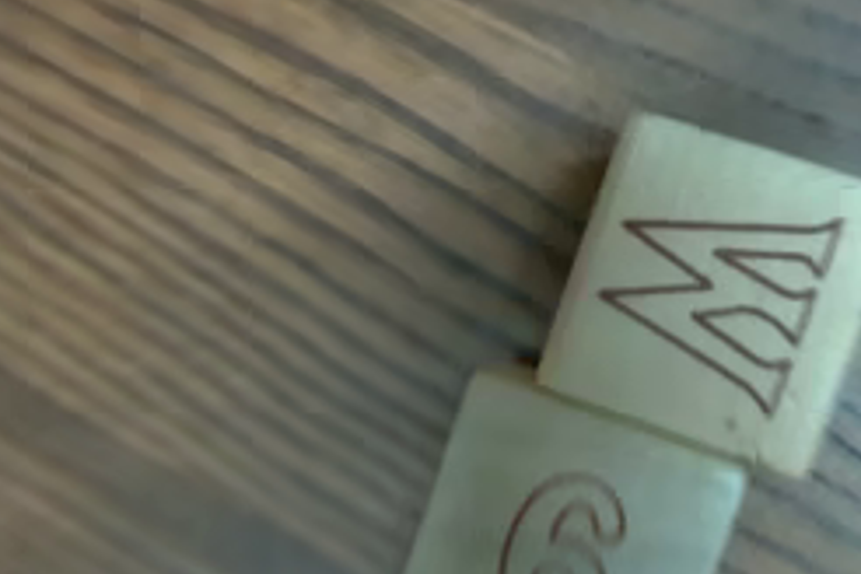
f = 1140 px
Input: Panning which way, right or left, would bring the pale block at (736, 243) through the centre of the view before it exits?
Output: right
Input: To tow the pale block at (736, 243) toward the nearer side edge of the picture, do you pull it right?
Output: yes
